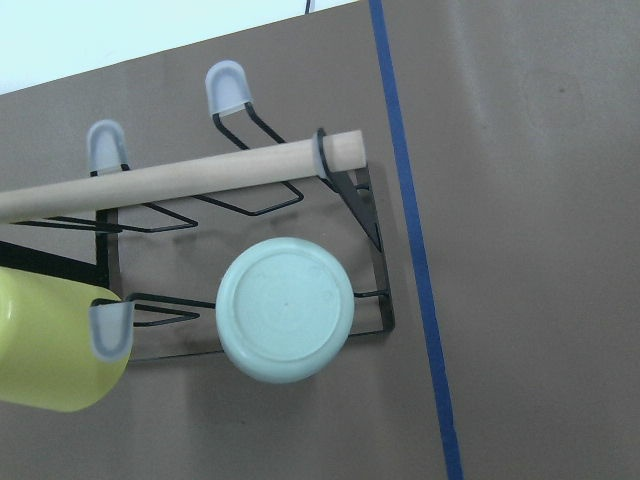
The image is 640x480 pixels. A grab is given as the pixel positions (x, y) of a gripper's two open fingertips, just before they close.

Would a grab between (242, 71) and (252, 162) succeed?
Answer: Yes

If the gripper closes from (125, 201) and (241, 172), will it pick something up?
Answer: No

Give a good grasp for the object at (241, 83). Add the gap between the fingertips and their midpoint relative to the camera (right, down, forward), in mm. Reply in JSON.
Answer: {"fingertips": [[218, 146], [279, 86]], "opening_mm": 43, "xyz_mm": [-36, -63, 233]}

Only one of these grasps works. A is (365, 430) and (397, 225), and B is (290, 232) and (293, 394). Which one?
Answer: B

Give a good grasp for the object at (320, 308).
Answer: [[290, 404], [307, 222]]

